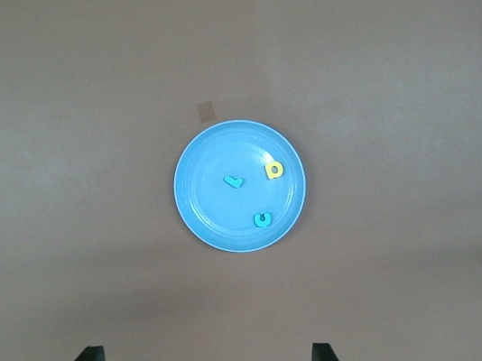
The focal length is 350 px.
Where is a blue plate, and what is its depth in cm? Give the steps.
Position in the image: (228, 196)
Edges: (193, 139), (286, 232)
Size in the image = √((286 − 193)² + (232 − 139)²) = 132 px
True size ≈ 19.8 cm
Depth = focal length × true size ÷ size in the image = 350 × 19.8 ÷ 132 = 52.5 cm
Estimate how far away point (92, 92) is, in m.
0.538
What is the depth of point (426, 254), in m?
0.550
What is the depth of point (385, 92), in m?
0.520
